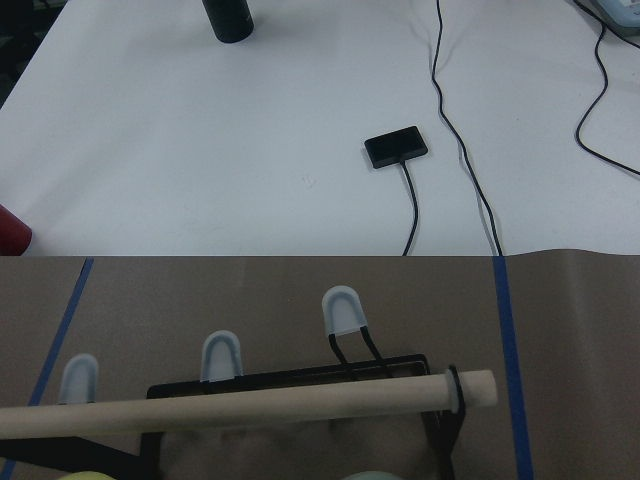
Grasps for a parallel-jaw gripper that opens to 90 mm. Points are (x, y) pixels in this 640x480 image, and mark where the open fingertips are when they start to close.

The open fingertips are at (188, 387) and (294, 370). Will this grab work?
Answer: Yes

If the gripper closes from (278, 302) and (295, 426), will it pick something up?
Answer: No

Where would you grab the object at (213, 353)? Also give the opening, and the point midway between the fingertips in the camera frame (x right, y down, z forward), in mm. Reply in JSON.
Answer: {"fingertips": [[191, 376], [291, 366]], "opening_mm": 57, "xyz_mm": [-43, 71, 254]}

